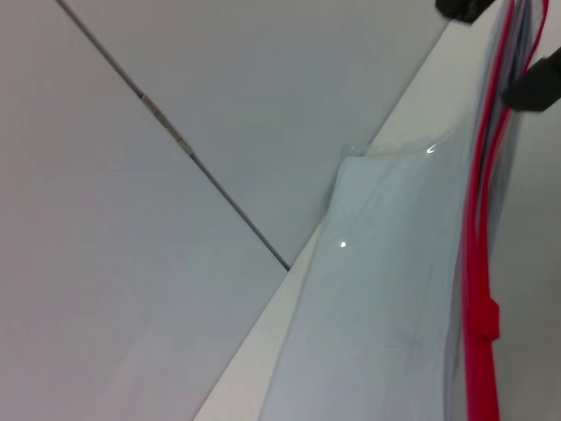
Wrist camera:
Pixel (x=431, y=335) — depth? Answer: 32.2 cm.
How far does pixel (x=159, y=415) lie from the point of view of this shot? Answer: 35.8 cm.
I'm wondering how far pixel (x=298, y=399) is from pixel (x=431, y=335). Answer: 8.3 cm.
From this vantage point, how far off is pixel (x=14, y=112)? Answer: 28.5 cm.
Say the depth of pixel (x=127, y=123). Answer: 32.5 cm.
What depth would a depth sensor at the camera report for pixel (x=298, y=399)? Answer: 34.1 cm.
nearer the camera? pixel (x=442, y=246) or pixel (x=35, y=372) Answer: Pixel (x=35, y=372).
